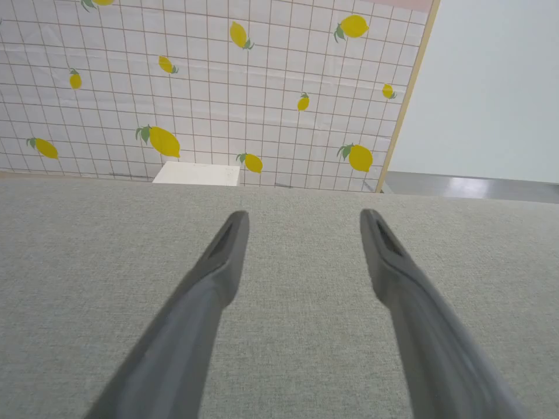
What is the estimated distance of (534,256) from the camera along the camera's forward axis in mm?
306

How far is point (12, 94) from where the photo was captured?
75.8 cm

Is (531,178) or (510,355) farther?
(531,178)

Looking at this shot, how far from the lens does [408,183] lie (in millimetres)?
1179

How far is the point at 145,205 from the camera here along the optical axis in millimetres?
337

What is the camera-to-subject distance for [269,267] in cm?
26.1

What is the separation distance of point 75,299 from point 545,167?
1.625 metres

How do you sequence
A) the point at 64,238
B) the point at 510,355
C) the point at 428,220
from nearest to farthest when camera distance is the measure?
1. the point at 510,355
2. the point at 64,238
3. the point at 428,220

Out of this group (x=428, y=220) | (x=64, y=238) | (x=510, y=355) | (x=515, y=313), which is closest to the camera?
(x=510, y=355)

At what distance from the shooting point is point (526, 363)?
0.200 meters

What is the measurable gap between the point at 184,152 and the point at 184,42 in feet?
0.980

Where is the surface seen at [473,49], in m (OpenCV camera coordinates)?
(0.638, -0.530, 0.880)

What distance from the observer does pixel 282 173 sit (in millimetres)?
925

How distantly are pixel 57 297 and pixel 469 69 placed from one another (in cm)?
120.2

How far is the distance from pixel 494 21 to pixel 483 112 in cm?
30.2

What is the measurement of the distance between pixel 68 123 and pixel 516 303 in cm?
104.0

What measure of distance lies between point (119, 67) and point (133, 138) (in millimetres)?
195

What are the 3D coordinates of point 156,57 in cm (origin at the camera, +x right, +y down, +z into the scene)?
(-30.9, -38.4, 72.0)

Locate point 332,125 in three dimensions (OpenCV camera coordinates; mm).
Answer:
(156, -250, 836)

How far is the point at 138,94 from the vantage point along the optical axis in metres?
0.771

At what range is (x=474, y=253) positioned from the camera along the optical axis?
302 mm

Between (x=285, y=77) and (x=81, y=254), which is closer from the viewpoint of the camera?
(x=81, y=254)

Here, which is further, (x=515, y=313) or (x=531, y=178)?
(x=531, y=178)
